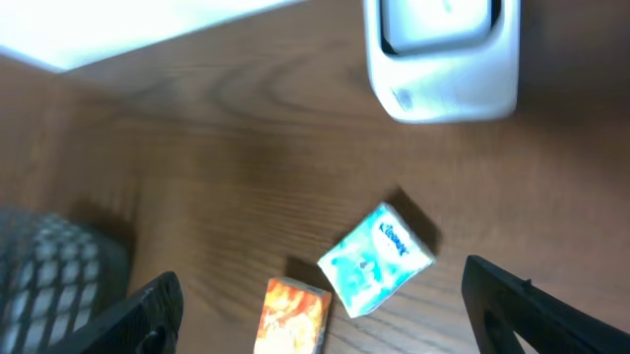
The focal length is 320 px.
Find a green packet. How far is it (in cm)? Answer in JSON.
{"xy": [379, 256], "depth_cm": 22.8}
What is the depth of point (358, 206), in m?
0.275
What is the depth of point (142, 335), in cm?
7.3
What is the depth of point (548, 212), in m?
0.206
